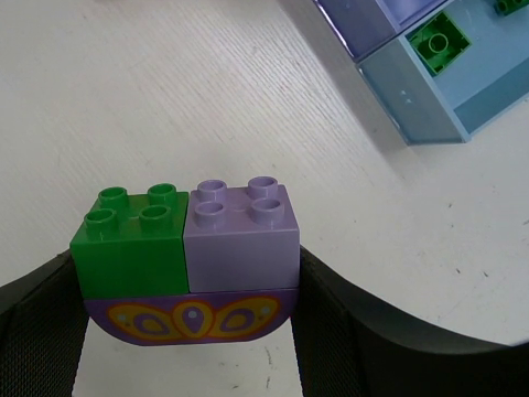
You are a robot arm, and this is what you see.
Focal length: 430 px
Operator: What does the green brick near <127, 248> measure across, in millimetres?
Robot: 31 millimetres
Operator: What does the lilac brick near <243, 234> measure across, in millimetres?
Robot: 31 millimetres
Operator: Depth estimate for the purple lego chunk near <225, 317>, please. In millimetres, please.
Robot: 125 millimetres
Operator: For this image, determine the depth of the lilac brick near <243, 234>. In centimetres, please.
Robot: 11.6 centimetres
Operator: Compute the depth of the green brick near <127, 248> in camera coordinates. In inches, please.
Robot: 4.7 inches
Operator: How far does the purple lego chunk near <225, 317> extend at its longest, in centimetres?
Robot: 5.8 centimetres
